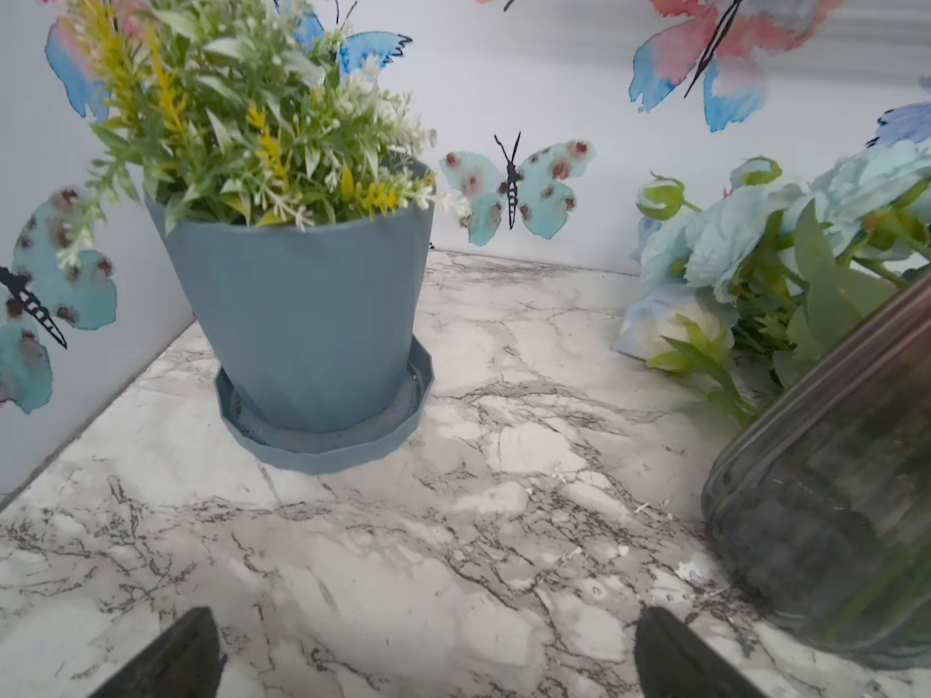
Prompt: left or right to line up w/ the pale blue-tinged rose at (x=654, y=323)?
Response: Right, that's it.

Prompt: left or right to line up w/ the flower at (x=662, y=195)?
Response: Right, that's it.

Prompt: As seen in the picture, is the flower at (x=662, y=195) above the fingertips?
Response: Yes.

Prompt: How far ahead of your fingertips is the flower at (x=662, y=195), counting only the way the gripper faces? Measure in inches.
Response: Still 10.9 in.

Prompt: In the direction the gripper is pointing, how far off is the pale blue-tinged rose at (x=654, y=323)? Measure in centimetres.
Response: 21.9 cm from the fingertips.

